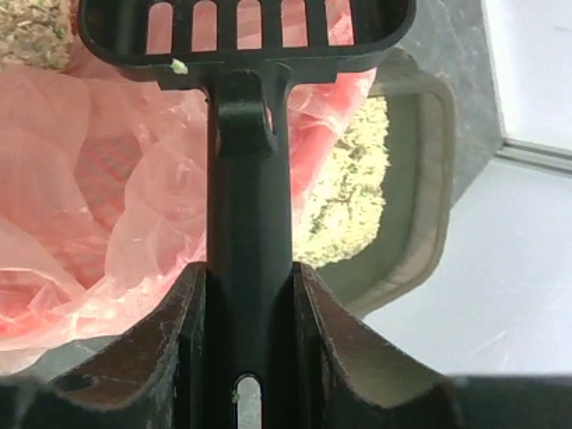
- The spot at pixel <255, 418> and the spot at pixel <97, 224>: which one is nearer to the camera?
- the spot at pixel <255, 418>
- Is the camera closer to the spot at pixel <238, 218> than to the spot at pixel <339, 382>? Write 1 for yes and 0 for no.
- 0
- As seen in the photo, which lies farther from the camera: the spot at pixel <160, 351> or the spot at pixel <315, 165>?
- the spot at pixel <315, 165>
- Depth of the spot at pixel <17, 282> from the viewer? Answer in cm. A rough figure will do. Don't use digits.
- seventeen centimetres
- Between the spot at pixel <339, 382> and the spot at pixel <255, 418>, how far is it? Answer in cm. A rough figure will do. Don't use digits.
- six centimetres
